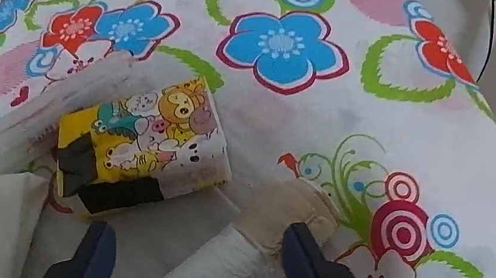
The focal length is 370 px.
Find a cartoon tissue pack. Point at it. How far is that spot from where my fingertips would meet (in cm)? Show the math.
Where the fingertips would meet: pixel (200, 238), depth ≈ 12.9 cm
Cartoon tissue pack: pixel (142, 147), depth ≈ 15.5 cm
Forward = object depth − fingertip depth = 15.5 − 12.9 = 2.6 cm
Right of the fingertips ≈ -2.5 cm
Down from the fingertips ≈ -3.2 cm
Total distance = √(forward² + right² + down²) = √(2.6² + (-2.5)² + (-3.2)²) = 4.8 cm
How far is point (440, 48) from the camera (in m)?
0.204
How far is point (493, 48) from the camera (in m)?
0.649
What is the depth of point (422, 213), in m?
0.138
